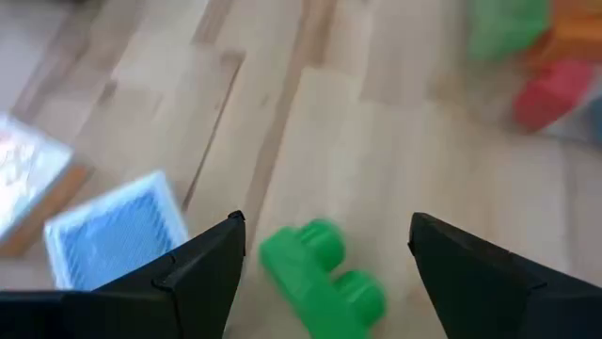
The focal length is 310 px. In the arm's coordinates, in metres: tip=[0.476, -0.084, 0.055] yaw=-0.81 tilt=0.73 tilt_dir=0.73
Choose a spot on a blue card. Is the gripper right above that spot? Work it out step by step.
Blue card: at (118, 231)
Spot straight below the gripper: (322, 243)
Gap right in the picture ~ -0.106 m
Gap up in the picture ~ 0.008 m
Picture right, in the arm's axes = (cos(yaw), sin(yaw)) = (cos(-0.81), sin(-0.81)) = (0.689, -0.724)
Picture up, in the arm's axes = (-sin(yaw), cos(yaw)) = (0.724, 0.689)
Move = gap right * picture right + gap up * picture up = -0.106 * (0.689, -0.724) + 0.008 * (0.724, 0.689) = (-0.067, 0.082) m
Goal = tip + move = (0.476, -0.084) + (-0.067, 0.082) = (0.409, -0.002) m
Length of the move = sqrt((-0.067)**2 + 0.082**2) = 0.106 m
Lined up (within 0.02 m)? 0.106 >= 0.02, so no
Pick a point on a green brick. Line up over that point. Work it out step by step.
Green brick: at (320, 277)
Spot straight below the gripper: (322, 243)
Gap right in the picture ~ -0.002 m
Gap up in the picture ~ -0.015 m
Picture right, in the arm's axes = (cos(yaw), sin(yaw)) = (cos(-0.81), sin(-0.81)) = (0.689, -0.724)
Picture up, in the arm's axes = (-sin(yaw), cos(yaw)) = (0.724, 0.689)
Move = gap right * picture right + gap up * picture up = -0.002 * (0.689, -0.724) + (-0.015) * (0.724, 0.689) = (-0.012, -0.009) m
Goal = tip + move = (0.476, -0.084) + (-0.012, -0.009) = (0.464, -0.093) m
Length of the move = sqrt((-0.012)**2 + (-0.009)**2) = 0.015 m
Lined up before the move (within 0.02 m)? 0.015 < 0.02, so yes
